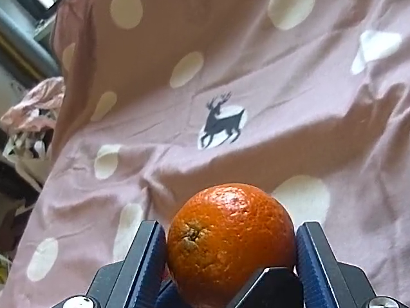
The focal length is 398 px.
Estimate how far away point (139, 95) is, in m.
0.652
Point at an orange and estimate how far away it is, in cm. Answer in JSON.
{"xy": [229, 245], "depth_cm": 10.2}
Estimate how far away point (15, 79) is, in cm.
115.7
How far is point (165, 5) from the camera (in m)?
0.628
